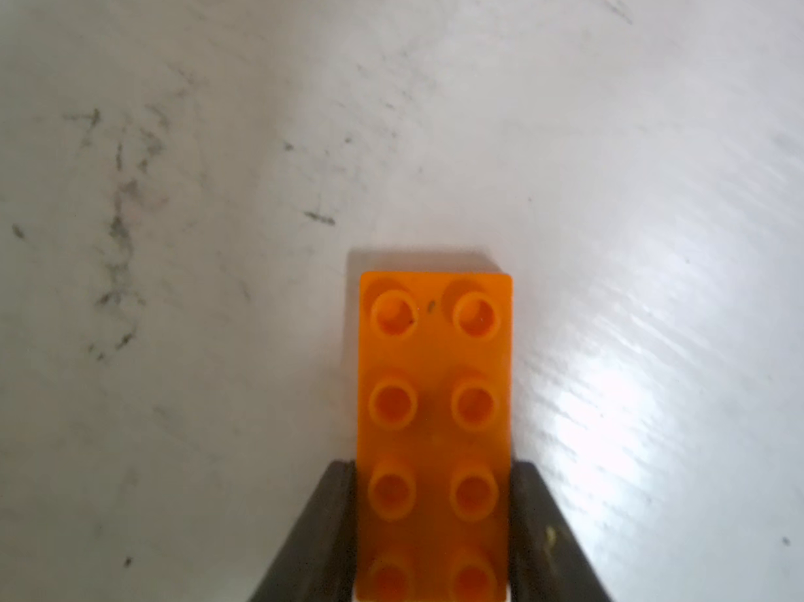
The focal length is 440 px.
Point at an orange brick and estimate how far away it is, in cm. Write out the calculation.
Location: (436, 321)
Opposite edges: (358, 439), (510, 440)
Apparent span = √((510 - 358)² + (440 - 439)²) = 152 px
Physical span ≈ 3.0 cm
Depth = focal length × physical span / apparent span = 440 × 3.0 / 152 = 8.7 cm
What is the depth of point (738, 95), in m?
0.095
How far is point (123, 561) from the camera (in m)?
0.098
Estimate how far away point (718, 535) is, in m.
0.097
